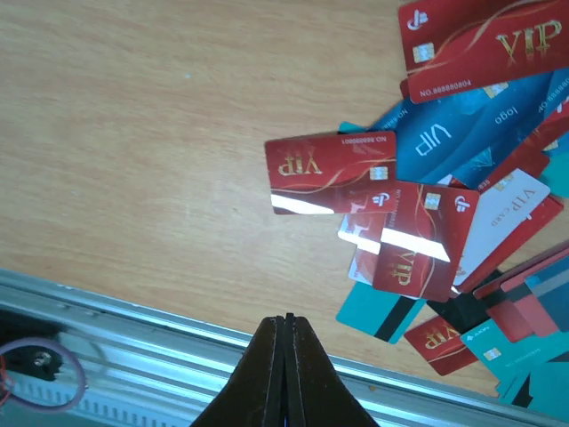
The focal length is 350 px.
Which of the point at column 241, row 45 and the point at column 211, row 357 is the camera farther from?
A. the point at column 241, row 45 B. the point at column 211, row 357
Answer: B.
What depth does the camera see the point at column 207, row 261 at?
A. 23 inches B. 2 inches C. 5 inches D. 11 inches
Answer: D.
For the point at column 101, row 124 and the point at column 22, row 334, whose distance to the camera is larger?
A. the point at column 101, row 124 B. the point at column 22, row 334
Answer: B.
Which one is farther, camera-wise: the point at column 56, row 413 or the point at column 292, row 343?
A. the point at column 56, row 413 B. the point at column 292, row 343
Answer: A.
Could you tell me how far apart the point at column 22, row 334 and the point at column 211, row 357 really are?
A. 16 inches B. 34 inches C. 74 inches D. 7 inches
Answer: D.
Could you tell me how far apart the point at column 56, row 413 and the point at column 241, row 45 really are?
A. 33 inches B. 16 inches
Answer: B.
